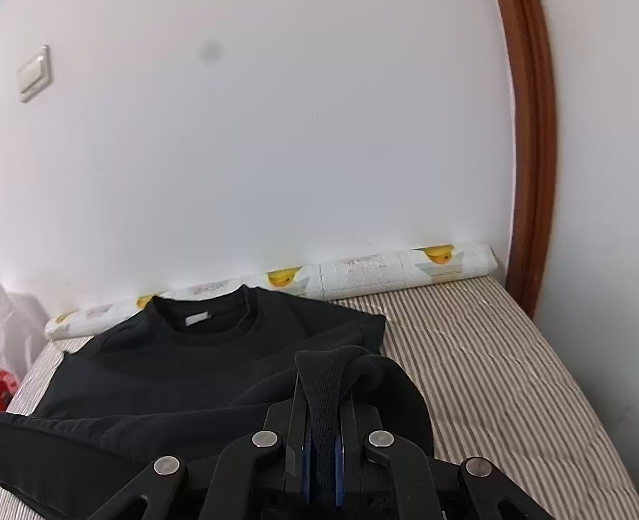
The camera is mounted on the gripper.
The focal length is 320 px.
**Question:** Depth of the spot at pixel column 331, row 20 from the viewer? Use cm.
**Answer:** 37.8 cm

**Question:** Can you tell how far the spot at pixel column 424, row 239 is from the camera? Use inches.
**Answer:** 20.1 in

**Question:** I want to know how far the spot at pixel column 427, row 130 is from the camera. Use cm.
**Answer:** 44.4 cm

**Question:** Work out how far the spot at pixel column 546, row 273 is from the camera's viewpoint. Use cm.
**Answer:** 46.9 cm

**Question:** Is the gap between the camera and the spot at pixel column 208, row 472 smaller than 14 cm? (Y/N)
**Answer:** Y

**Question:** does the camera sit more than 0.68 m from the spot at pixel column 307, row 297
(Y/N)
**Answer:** N

